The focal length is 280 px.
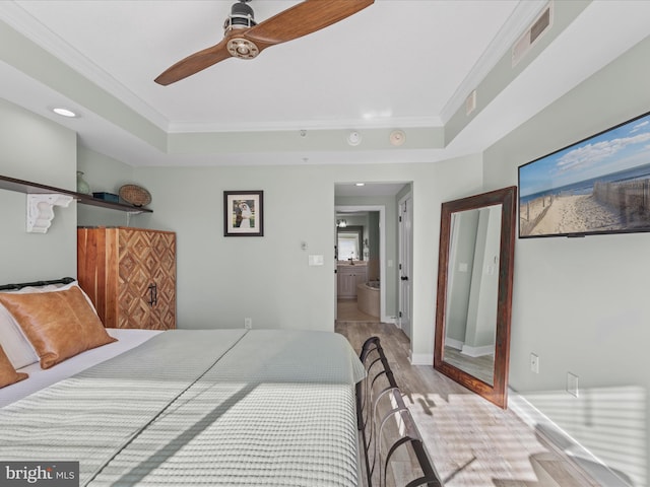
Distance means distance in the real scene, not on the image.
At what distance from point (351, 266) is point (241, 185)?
4.61m

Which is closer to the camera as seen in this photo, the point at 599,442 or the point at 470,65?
the point at 599,442

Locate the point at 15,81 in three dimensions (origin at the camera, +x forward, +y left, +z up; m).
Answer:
(1.71, 1.86, 0.97)

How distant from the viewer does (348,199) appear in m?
5.13

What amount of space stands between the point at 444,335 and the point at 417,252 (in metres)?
0.93

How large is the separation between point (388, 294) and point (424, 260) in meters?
2.00

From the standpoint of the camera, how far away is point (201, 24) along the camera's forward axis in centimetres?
164

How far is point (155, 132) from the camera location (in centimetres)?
277

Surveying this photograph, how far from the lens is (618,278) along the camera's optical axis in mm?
1482

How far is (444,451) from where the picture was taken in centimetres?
183

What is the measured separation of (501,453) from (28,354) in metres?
2.87

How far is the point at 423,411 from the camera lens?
228 centimetres

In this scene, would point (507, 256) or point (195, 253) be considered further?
point (195, 253)

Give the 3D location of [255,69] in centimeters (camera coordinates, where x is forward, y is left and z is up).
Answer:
(203, 50, 124)

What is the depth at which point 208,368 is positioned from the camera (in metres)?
1.43

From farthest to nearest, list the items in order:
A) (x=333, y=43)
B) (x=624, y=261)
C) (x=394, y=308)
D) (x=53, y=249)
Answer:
1. (x=394, y=308)
2. (x=53, y=249)
3. (x=333, y=43)
4. (x=624, y=261)

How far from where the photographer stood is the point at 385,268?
5078 millimetres

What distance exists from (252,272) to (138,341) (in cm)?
151

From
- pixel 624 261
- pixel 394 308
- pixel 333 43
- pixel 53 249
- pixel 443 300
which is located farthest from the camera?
pixel 394 308

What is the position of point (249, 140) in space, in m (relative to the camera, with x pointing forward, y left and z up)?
(2.92, 0.78, 1.06)

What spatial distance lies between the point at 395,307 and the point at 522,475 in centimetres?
344

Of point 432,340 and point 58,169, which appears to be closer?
point 58,169

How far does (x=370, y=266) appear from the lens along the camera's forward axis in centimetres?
729
